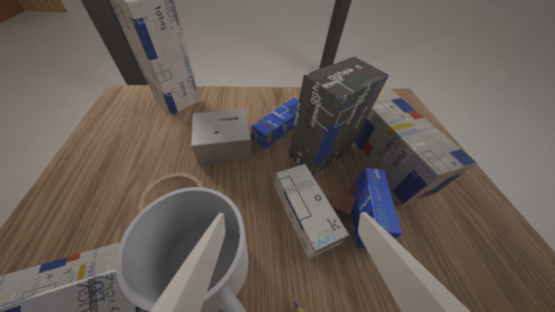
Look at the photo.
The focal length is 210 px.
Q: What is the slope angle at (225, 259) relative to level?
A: 0°
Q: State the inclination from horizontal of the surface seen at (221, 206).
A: 90°
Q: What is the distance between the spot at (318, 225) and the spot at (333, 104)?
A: 12 centimeters
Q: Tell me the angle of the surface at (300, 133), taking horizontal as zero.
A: 90°
